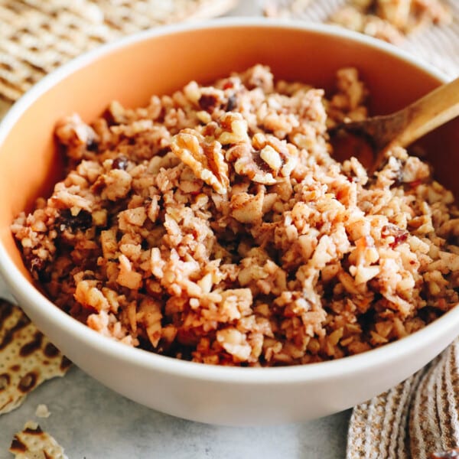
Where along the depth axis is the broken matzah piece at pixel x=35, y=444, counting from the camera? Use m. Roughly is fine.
0.34 m
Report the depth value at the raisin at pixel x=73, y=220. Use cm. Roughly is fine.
34 cm
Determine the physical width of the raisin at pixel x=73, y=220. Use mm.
9 mm
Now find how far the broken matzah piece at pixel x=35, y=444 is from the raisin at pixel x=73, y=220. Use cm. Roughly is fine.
8 cm
